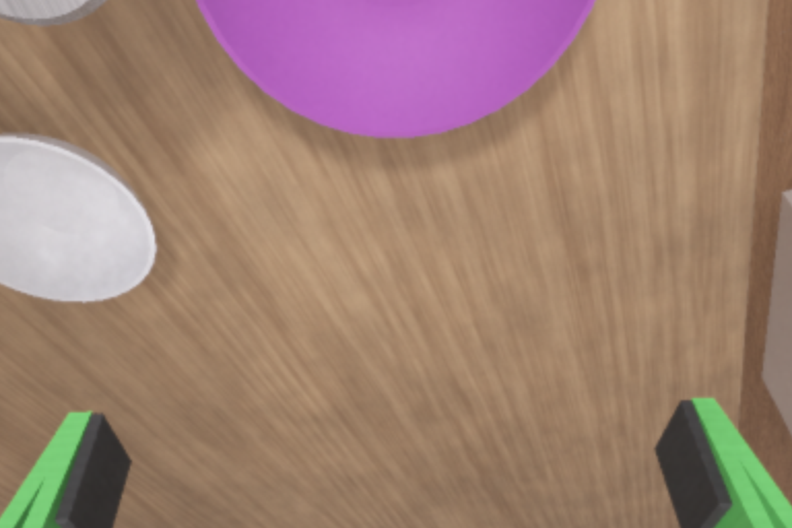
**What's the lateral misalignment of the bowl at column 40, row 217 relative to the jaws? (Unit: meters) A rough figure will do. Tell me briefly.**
0.22 meters to the left or so.

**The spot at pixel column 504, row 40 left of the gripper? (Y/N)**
N.

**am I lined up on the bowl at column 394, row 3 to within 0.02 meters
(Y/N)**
N.

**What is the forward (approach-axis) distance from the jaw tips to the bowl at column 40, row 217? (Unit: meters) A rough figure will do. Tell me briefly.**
0.26 meters along the approach axis.

